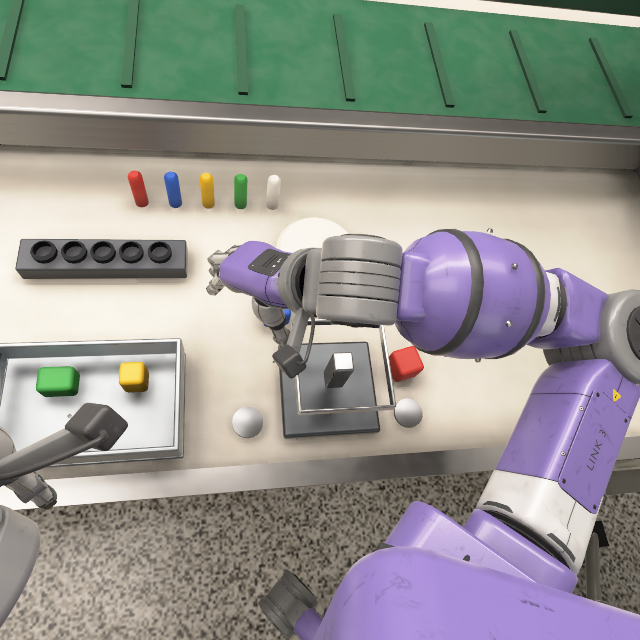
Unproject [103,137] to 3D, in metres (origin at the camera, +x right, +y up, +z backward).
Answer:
(-0.296, 0.249, -0.663)

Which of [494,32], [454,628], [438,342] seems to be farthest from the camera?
[494,32]

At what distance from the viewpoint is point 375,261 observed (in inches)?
14.76

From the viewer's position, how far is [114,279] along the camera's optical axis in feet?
2.262

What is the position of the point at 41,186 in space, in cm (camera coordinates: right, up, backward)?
(-42.0, 20.1, -73.3)

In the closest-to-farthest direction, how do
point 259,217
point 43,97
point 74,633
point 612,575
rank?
point 43,97 < point 259,217 < point 74,633 < point 612,575

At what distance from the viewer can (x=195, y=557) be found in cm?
128.4

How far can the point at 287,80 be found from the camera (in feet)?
2.621

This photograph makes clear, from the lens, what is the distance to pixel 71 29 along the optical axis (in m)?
0.771

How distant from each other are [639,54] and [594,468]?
0.962m

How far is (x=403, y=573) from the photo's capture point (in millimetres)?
139

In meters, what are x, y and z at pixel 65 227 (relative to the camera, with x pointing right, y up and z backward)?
(-0.373, 0.135, -0.711)

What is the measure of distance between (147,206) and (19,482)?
504 mm

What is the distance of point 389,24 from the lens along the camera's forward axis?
0.899 m

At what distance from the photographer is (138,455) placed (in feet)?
1.826

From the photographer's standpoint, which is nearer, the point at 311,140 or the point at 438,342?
the point at 438,342

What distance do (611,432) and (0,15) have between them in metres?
1.011

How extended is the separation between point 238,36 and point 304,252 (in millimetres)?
567

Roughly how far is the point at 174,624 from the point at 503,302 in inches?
49.03

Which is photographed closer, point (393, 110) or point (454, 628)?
point (454, 628)

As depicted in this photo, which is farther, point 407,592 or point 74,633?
point 74,633

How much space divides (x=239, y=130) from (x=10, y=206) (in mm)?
357

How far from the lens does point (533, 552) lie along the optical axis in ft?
1.253
